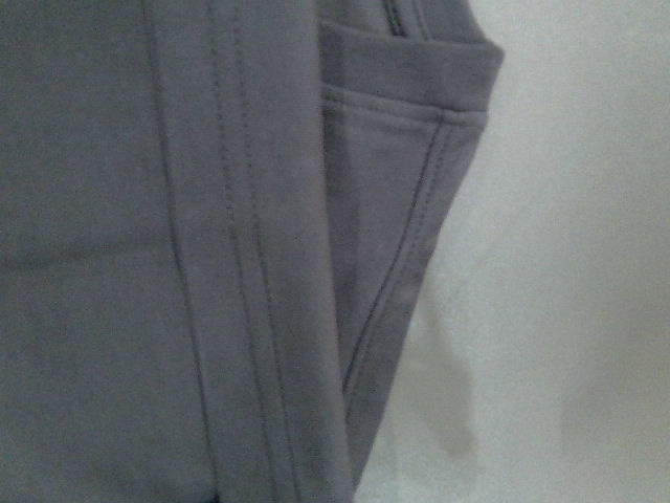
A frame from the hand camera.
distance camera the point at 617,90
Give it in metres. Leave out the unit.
0.154
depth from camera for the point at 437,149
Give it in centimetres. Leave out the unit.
14.1
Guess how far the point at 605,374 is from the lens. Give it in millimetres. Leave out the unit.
166
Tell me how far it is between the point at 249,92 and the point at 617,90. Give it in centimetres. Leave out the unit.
11.6
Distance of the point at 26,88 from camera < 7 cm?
Nope.
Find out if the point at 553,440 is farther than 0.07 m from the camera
Yep.
